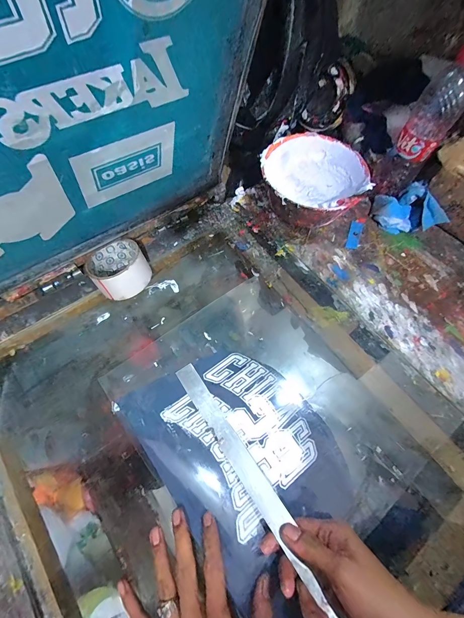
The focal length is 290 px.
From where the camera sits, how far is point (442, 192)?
484 mm

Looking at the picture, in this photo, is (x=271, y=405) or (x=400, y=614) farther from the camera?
(x=271, y=405)

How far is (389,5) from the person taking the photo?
547mm

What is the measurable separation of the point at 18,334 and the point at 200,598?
39.8 cm

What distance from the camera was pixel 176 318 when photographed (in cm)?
43.4

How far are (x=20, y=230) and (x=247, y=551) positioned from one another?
1.359 feet

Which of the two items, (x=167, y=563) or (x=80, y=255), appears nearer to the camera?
(x=167, y=563)

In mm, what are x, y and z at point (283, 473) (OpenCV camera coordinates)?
(62, 196, 346)

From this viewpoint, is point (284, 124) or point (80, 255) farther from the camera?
point (284, 124)

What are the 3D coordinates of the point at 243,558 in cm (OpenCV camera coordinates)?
(1.2, 26.1, 30.2)

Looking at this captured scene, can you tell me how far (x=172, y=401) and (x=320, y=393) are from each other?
199 mm

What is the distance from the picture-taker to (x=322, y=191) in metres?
0.56

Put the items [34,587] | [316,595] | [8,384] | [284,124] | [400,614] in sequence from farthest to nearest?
[284,124], [8,384], [34,587], [316,595], [400,614]

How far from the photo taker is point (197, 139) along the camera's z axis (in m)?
0.35

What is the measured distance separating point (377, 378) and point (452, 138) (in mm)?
531

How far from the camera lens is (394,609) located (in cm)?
24.0

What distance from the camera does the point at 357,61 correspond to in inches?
23.97

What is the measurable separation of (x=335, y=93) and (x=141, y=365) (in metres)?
0.63

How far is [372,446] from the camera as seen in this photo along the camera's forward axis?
14.32 inches

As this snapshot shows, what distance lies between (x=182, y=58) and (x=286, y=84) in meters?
0.27

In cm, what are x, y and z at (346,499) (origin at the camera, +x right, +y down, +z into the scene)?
(13.4, 22.3, 33.9)

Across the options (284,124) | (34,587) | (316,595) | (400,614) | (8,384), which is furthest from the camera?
(284,124)

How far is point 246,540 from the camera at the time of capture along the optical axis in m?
0.31
